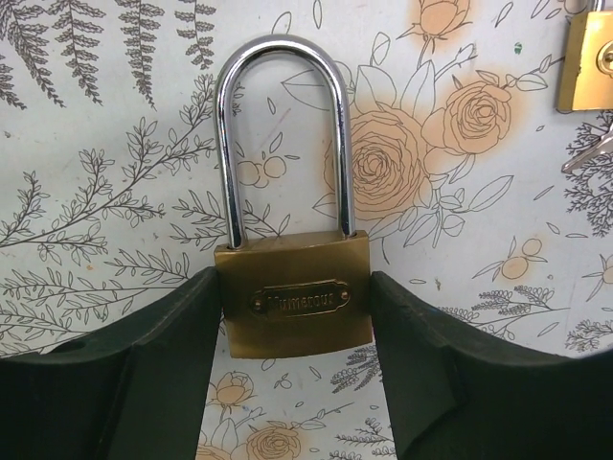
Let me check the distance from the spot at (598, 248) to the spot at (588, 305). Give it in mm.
28 mm

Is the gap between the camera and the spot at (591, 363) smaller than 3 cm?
no

